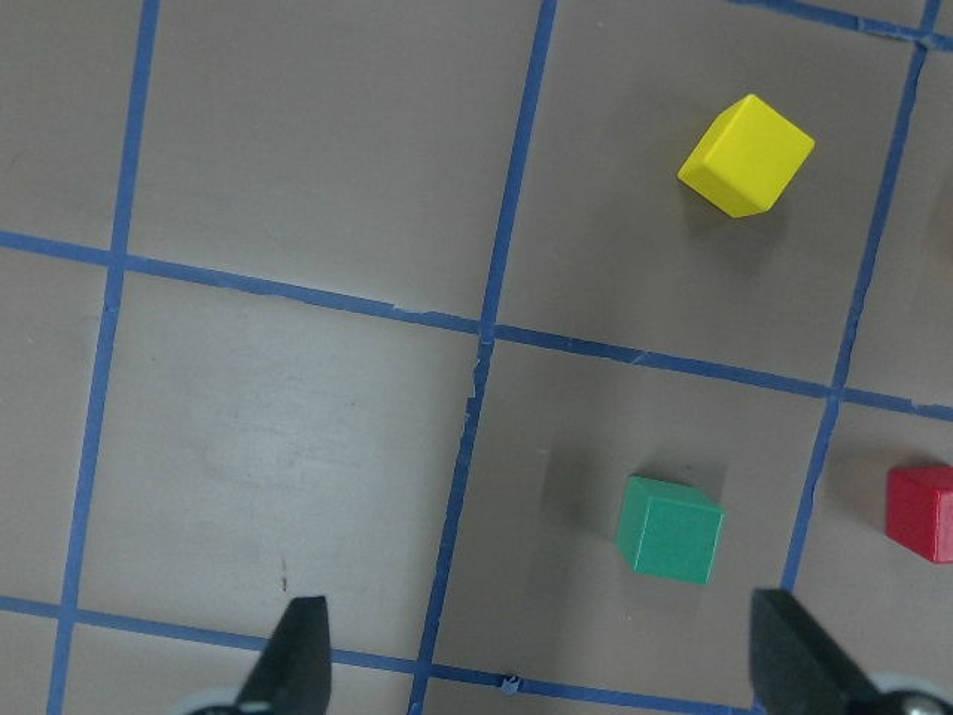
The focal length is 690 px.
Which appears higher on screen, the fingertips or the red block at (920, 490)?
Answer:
The red block at (920, 490).
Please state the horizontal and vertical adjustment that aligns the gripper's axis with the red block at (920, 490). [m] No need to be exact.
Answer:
right: 0.27, down: 0.06
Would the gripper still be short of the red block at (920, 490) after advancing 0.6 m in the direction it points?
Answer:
No.
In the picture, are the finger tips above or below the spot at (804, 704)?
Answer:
Above.
